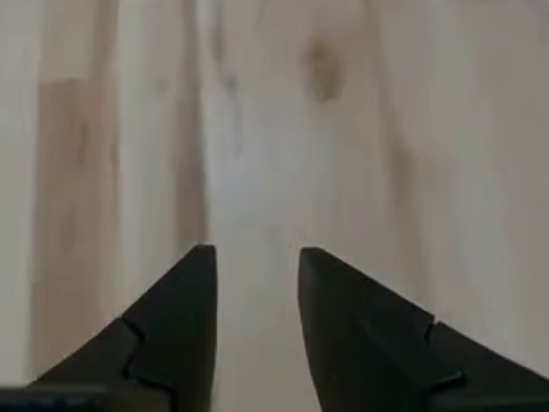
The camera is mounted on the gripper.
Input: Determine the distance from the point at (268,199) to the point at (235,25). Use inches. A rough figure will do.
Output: Roughly 4 inches in a straight line.
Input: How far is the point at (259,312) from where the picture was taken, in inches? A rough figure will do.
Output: That's 10 inches.
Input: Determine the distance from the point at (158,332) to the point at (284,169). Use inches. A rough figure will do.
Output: Close to 9 inches.
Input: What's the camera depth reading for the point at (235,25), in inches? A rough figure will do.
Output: The camera is 12 inches from the point at (235,25).
